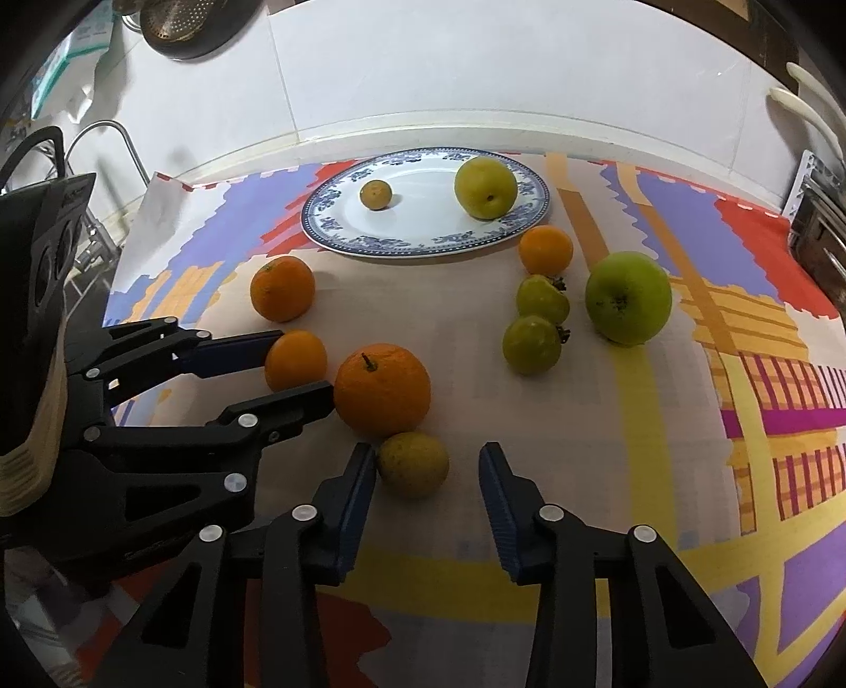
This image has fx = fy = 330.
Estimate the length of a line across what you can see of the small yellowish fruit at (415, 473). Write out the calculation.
True size ≈ 2.6 cm
Opposite edges: (409, 431), (419, 498)
Size in pixels = √((419 - 409)² + (498 - 431)²) = 68 px
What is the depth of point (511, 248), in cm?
21.2
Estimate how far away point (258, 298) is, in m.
0.17
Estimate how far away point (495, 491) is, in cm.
9.3
